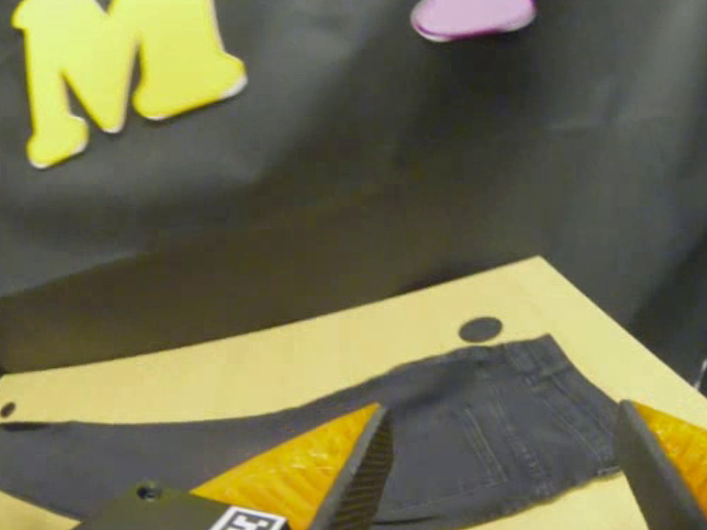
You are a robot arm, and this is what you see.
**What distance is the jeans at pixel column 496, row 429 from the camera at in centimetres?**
32.1 cm

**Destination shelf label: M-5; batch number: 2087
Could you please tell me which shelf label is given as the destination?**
The destination shelf label is M-5.

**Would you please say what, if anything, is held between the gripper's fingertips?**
Nothing is held

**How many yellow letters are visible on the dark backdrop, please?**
One yellow letter

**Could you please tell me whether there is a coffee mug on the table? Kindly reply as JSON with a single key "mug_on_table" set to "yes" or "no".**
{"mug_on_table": "no"}

